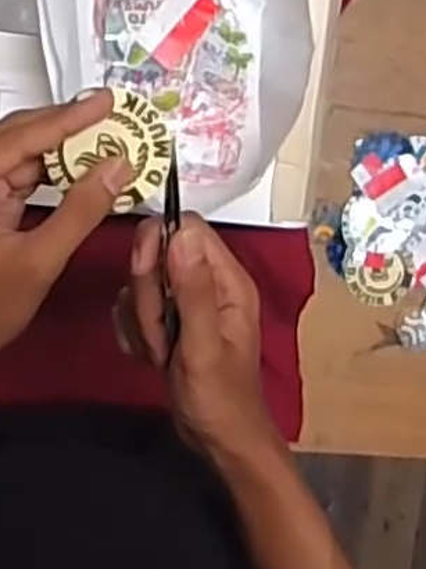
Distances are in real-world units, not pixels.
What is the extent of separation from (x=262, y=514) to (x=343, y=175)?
387 mm

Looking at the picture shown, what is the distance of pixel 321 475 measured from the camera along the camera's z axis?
1.59 m

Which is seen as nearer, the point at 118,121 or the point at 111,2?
the point at 118,121

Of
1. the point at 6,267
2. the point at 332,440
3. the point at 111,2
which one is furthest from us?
the point at 332,440

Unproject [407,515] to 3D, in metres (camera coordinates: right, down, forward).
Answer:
(0.366, 0.441, 1.673)

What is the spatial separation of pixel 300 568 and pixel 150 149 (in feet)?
0.79

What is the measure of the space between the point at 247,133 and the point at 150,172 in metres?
0.18

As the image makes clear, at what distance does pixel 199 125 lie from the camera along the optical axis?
575 mm

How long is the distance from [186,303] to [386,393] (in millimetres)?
426

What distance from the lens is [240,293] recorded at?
0.45 metres

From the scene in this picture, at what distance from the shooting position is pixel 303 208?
602 millimetres

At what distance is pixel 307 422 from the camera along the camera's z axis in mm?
794

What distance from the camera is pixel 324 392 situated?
79.1 centimetres

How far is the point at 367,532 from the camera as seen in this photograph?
1671 mm

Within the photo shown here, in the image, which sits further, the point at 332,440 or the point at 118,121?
the point at 332,440

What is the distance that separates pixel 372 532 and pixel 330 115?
1108mm

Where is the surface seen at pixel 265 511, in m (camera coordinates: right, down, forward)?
(0.028, 0.123, 0.468)

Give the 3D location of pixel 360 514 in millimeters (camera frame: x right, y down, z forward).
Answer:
(277, 438, 1666)

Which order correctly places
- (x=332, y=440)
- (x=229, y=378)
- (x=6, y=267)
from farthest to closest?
(x=332, y=440)
(x=229, y=378)
(x=6, y=267)

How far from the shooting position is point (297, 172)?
602mm

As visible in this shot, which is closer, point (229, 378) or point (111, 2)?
point (229, 378)

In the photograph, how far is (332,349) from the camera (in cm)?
78.9

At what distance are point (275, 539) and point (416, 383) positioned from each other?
374 millimetres
